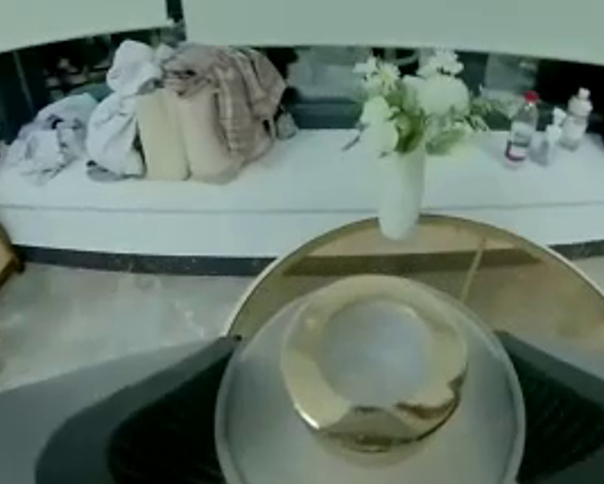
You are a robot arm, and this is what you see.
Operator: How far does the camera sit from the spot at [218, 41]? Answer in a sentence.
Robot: From the viewpoint of this photo, the spot at [218, 41] is 0.850 m away.
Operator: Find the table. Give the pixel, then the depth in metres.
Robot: [568, 279], 0.498 m
